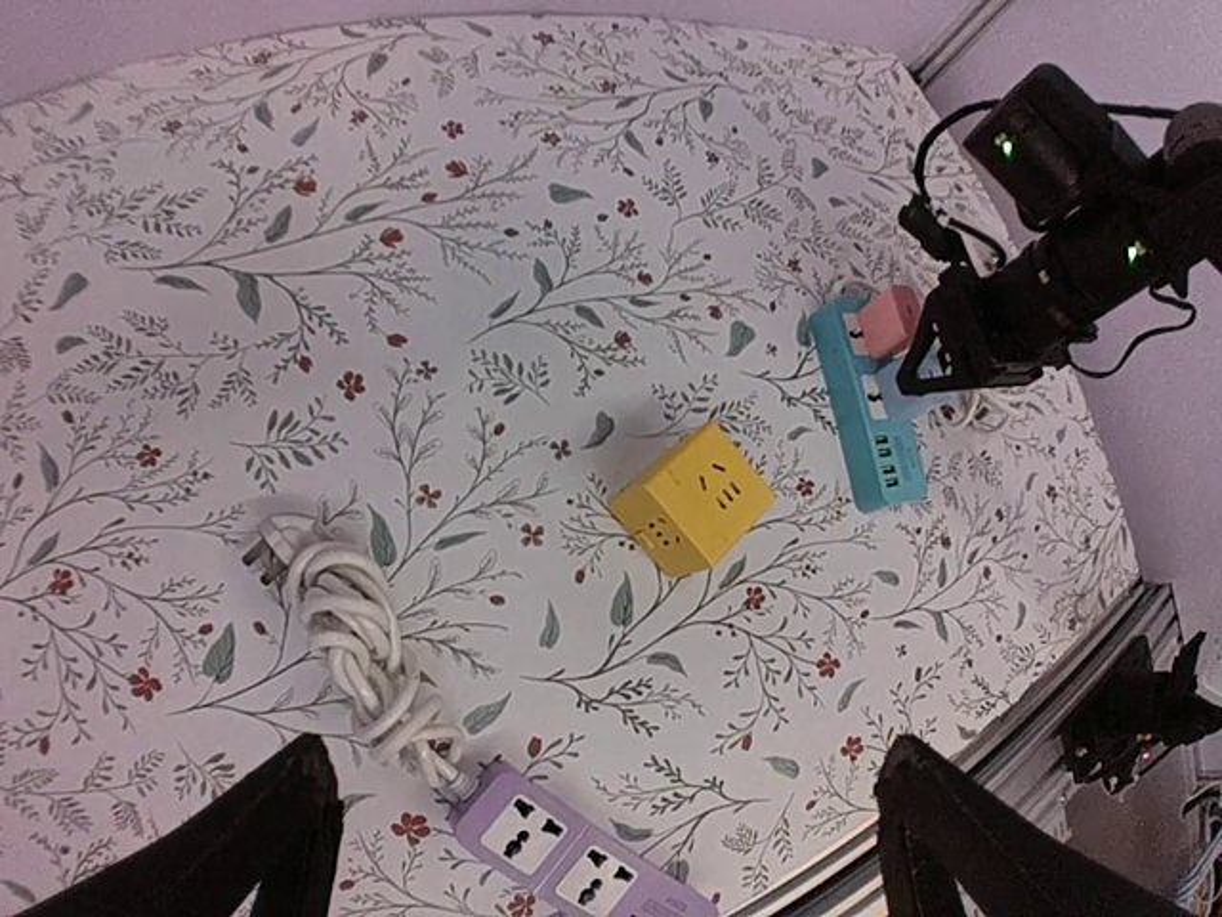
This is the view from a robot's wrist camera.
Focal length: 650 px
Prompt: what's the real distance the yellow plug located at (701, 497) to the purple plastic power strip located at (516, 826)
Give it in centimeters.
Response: 19.6 centimeters

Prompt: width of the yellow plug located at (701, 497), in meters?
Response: 0.076 meters

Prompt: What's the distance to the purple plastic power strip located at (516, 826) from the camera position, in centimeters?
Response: 28.8 centimeters

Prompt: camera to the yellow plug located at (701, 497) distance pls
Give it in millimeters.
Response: 340 millimeters

